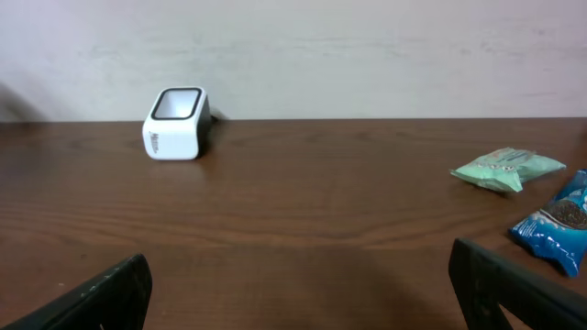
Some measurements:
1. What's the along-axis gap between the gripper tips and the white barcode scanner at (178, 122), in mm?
approx. 362 millimetres
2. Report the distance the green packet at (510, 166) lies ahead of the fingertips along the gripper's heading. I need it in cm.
approx. 27 centimetres
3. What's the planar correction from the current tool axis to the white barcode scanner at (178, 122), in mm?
left by 173 millimetres, then down by 58 millimetres
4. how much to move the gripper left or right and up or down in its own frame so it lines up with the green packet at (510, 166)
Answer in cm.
right by 27 centimetres, then down by 9 centimetres
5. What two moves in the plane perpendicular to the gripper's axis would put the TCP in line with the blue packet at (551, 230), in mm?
right by 255 millimetres, then down by 109 millimetres
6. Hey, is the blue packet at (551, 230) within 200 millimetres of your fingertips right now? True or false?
false
